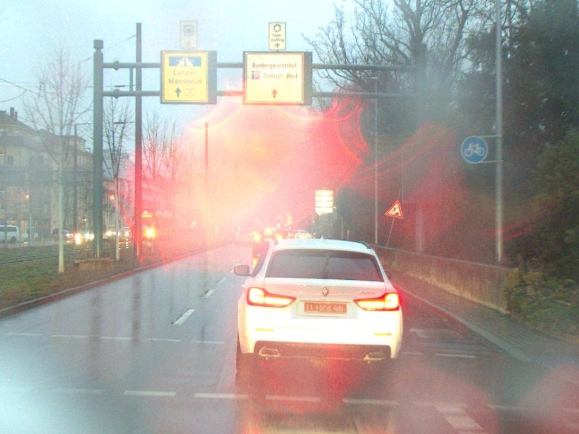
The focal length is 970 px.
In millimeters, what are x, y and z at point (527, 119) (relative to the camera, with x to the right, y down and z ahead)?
(5672, -2220, 23063)

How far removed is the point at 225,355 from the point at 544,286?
9914mm

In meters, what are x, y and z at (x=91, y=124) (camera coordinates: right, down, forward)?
(-6.65, -2.97, 32.45)

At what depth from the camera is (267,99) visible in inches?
1287

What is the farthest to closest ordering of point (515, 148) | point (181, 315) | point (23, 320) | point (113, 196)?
point (113, 196) > point (515, 148) > point (23, 320) > point (181, 315)

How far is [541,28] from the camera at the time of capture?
23.0 metres

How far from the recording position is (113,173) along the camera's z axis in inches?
1278

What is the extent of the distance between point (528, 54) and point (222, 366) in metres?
15.4

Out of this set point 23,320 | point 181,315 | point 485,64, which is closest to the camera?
point 181,315

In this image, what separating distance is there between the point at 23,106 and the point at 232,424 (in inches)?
788

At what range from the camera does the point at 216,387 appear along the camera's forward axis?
9573 mm

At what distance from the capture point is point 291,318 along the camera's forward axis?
9.68m

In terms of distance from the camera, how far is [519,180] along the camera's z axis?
77.6ft

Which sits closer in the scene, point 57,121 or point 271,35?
point 57,121

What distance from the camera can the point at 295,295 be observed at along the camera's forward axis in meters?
9.70

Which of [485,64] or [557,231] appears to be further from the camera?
[485,64]

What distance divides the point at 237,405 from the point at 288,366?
2.12ft

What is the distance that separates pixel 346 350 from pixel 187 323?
5.29ft

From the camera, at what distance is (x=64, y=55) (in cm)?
2796

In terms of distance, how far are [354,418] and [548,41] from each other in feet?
51.6

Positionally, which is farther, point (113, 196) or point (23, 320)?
point (113, 196)

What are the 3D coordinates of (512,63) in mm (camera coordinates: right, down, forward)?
(5638, -3703, 24549)

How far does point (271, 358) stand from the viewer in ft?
31.6
